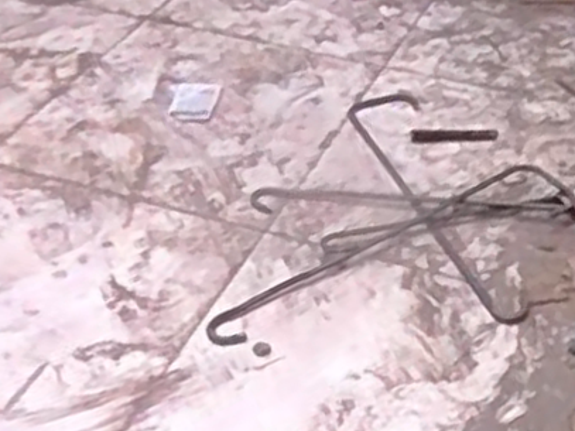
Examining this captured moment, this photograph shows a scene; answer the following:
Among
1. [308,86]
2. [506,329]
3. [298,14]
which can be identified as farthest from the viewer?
[298,14]

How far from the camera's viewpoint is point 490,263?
105.2 centimetres

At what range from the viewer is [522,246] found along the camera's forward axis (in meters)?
1.068

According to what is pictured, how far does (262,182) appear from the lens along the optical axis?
1198 mm

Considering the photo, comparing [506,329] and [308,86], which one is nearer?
[506,329]

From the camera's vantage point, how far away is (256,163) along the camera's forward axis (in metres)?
1.228

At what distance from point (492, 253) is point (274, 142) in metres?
0.350

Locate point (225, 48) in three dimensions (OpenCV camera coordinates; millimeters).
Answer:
(-91, -251, 1458)

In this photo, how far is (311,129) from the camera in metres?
1.285

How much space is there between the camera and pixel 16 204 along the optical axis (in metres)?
1.200

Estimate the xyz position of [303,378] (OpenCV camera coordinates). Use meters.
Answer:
(0.016, 0.162, 0.953)

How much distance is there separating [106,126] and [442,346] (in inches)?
23.03

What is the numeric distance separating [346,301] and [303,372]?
107mm

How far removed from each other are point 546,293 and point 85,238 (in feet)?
1.747

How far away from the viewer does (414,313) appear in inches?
39.66

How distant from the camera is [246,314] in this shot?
40.34 inches

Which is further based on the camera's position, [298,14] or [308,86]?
[298,14]

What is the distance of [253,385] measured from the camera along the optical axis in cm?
94.9

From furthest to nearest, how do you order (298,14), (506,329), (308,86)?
(298,14) → (308,86) → (506,329)

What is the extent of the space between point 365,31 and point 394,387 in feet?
2.313

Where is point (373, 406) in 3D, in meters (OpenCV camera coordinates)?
(0.084, 0.185, 0.915)

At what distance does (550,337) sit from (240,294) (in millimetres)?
337
